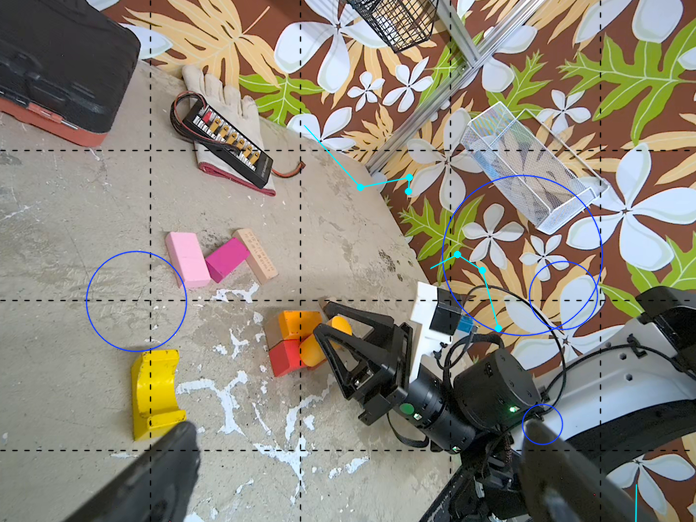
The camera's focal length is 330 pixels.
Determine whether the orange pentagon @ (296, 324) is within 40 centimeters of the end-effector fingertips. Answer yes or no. Yes
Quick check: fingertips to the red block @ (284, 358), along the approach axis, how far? 21.8 centimeters
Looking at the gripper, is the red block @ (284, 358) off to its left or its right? Left
